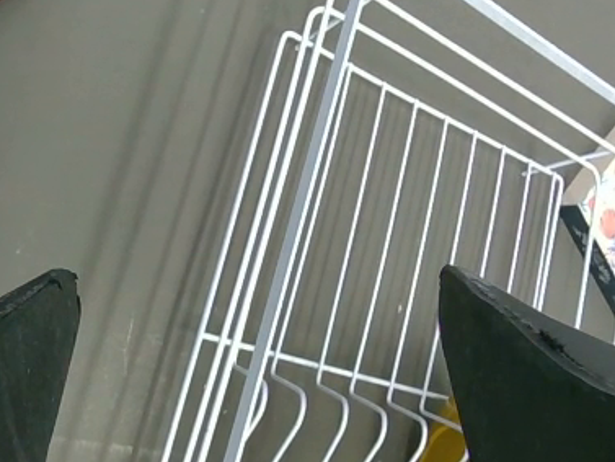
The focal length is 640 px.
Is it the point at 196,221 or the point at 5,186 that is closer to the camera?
the point at 5,186

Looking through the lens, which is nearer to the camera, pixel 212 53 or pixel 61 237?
pixel 61 237

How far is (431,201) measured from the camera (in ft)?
1.564

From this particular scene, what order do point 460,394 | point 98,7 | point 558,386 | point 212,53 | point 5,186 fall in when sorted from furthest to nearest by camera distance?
point 212,53
point 98,7
point 5,186
point 460,394
point 558,386

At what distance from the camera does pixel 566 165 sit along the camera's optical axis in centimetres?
57.0

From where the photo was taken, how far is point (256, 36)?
39.6 cm

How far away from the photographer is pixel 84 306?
0.335 meters

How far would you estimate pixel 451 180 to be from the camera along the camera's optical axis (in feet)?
1.612

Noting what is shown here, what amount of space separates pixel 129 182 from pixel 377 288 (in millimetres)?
188

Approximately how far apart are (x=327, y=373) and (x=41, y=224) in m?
0.206

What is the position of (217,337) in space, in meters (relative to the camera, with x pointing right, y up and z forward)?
(-0.054, -0.062, 0.377)

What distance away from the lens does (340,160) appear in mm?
432

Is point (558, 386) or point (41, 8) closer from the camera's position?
point (558, 386)

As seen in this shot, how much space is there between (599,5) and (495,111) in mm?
186

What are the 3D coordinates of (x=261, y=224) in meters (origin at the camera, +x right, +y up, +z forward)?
(-0.029, 0.004, 0.398)

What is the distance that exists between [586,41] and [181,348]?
461 mm

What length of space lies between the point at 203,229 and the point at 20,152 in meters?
0.111

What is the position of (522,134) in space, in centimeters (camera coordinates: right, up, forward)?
(17.6, 8.0, 53.8)

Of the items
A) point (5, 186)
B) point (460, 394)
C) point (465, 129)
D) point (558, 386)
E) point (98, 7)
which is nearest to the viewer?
point (558, 386)

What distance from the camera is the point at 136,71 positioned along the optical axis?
0.351m

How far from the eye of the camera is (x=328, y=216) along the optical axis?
0.426 m

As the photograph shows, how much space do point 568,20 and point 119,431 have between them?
0.502 meters

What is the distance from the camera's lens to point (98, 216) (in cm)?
34.0
